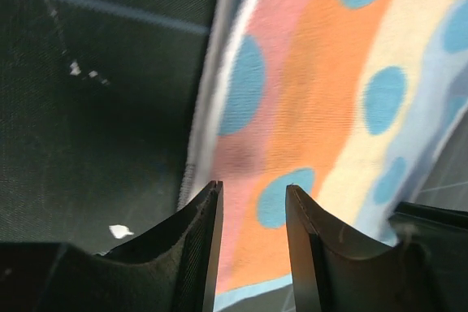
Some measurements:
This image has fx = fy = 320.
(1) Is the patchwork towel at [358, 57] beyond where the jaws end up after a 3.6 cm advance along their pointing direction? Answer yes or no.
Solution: Yes.
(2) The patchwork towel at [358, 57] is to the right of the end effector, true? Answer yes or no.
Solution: Yes.
